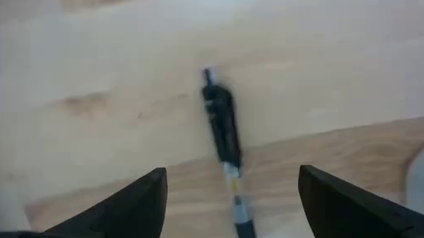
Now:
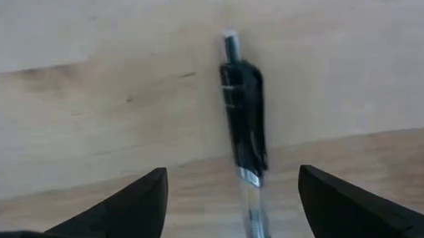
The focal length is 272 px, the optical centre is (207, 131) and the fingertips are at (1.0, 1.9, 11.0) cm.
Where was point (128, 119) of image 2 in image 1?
[141, 131]
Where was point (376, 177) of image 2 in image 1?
[334, 167]
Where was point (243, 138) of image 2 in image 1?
[222, 141]
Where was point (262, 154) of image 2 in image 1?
[238, 152]
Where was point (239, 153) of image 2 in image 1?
[220, 152]
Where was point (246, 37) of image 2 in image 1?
[223, 68]
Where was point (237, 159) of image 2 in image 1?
[220, 157]
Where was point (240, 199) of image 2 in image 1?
[226, 189]
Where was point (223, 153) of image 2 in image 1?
[211, 153]
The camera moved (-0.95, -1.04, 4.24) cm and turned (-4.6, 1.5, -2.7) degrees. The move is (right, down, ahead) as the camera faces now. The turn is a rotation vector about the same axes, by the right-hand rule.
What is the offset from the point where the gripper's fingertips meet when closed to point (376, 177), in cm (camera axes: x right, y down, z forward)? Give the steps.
Match in image 1: (334, 167)
Lens distortion: small
With the camera's turn undone = (334, 167) rotated by (4.6, -1.5, 2.7) degrees = (323, 150)
Parallax in x = 323 - 376 = -53 px
Pixels from centre = 323 - 207 = 116 px
Depth = (focal length × move right - pixels from centre × move ahead) / parallax = (272 × (-0.95) - 116 × 4.24) / (-53) = (-258.4 - 491.84) / (-53) = -750.24 / (-53) = 14.2 cm
Right of the camera = (x - centre x) × depth / focal length = (376 - 207) × 14.2 / 272 = 8.8 cm
Down from the camera = (y - centre y) × depth / focal length = (177 - 131) × 14.2 / 272 = 2.4 cm
Offset = (right, down, depth) - fingertips = (8.8, 2.4, 14.2) - (1.0, 1.9, 11.0) = (7.8, 0.5, 3.2) cm
Between the fingers? no
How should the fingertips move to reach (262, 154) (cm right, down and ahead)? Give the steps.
Match in image 1: (238, 152)
Lens distortion: small
With the camera's turn undone = (238, 152) rotated by (4.6, -1.5, 2.7) degrees = (230, 131)
Parallax in x = 230 - 262 = -32 px
Pixels from centre = 230 - 207 = 23 px
Depth = (focal length × move right - pixels from centre × move ahead) / parallax = (272 × (-0.95) - 23 × 4.24) / (-32) = (-258.4 - 97.52) / (-32) = -355.92 / (-32) = 11.1 cm
Right of the camera = (x - centre x) × depth / focal length = (262 - 207) × 11.1 / 272 = 2.2 cm
Down from the camera = (y - centre y) × depth / focal length = (154 - 131) × 11.1 / 272 = 0.9 cm
Offset = (right, down, depth) - fingertips = (2.2, 0.9, 11.1) - (1.0, 1.9, 11.0) = (1.2, -1.0, 0.1) cm
Between the fingers? yes
